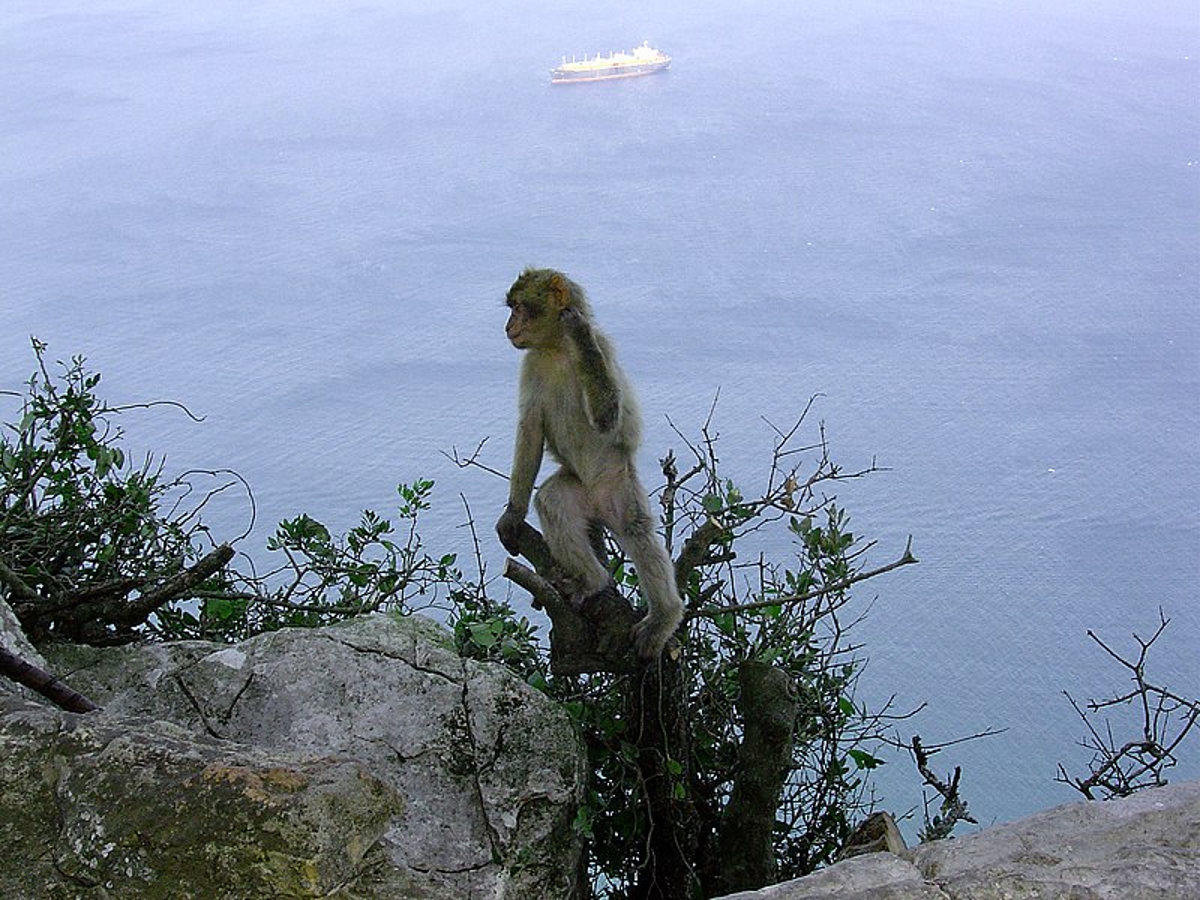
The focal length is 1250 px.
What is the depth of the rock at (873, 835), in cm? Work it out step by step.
Edge pixels: (838, 854), (908, 848)
Physical span ≈ 16.8 cm
Span in the image = √((908 − 838)² + (854 − 848)²) = 70 px
Depth = focal length × physical span / span in the image = 1250 × 16.8 / 70 = 300.0 cm
